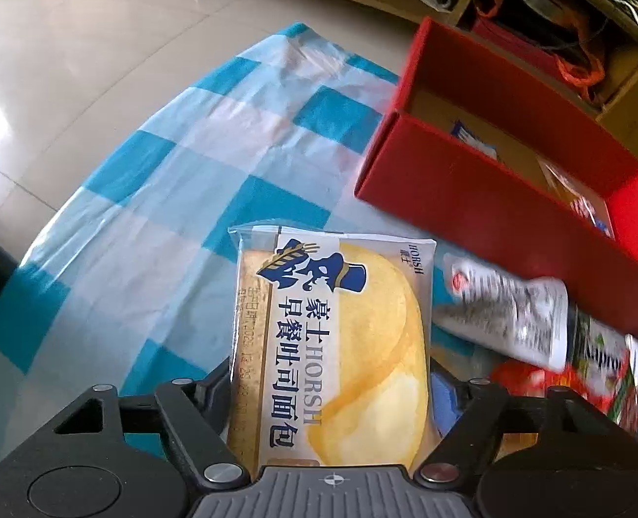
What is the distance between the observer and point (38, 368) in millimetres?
146

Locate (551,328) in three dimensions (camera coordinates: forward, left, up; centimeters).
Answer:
(18.5, -13.9, -4.0)

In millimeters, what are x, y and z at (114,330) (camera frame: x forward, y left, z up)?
(163, 104, -35)

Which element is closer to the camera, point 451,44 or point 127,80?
point 451,44

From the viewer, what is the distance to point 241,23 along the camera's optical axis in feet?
2.372

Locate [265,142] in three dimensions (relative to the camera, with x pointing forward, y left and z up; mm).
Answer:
(229, 35, 75)

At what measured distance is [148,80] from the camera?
1.979 feet

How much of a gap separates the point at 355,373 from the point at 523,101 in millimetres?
302

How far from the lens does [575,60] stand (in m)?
0.595

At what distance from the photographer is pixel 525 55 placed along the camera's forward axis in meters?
0.634

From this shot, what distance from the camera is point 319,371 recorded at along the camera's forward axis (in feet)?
0.395

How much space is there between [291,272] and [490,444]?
9.0cm

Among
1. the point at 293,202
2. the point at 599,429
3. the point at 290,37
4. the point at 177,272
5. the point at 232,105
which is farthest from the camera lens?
the point at 290,37

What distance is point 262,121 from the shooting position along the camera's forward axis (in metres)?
0.237

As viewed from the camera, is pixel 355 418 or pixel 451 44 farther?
pixel 451 44

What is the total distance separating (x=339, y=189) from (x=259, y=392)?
141mm

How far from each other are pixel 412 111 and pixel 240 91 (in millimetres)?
139

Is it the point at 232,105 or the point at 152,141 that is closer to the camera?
the point at 152,141

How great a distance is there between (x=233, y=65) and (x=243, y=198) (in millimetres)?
137

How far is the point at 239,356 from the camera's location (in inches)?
4.82

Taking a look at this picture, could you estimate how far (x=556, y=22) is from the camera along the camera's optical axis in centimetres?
58.0

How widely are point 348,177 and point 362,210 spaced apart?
0.025 metres

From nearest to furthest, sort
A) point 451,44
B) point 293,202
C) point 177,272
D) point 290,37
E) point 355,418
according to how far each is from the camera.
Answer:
1. point 355,418
2. point 177,272
3. point 293,202
4. point 451,44
5. point 290,37
